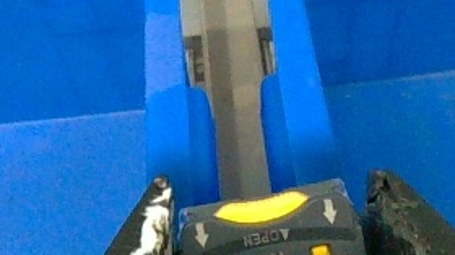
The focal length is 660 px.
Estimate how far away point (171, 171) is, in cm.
22.5
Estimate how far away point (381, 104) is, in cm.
41.7
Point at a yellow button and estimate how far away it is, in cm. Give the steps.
Pixel: (278, 205)
Opposite edges: (220, 217), (306, 201)
Size in pixels = √((306 − 220)² + (217 − 201)²) = 87 px
True size ≈ 1.3 cm
Depth = focal length × true size ÷ size in pixels = 660 × 1.3 ÷ 87 = 9.9 cm
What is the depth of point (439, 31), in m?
0.397
